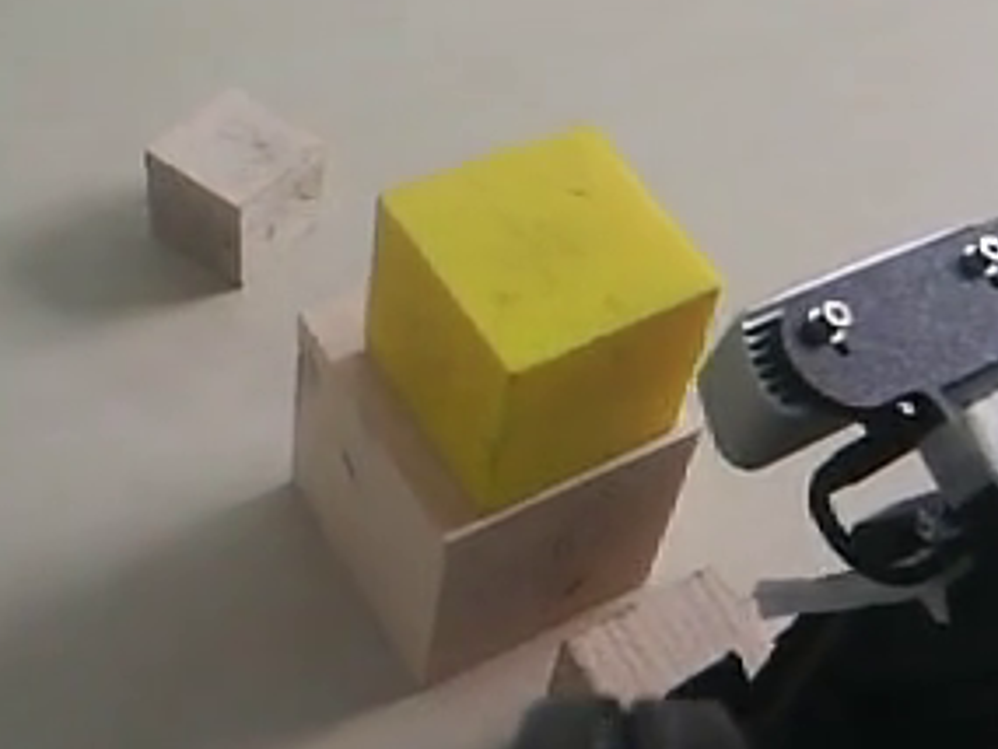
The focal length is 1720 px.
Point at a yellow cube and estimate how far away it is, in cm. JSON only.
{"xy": [541, 306], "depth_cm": 39.5}
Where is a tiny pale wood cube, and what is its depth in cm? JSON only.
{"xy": [236, 176], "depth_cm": 53.7}
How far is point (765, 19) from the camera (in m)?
0.689
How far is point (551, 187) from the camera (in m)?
0.420
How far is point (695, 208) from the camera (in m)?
0.615
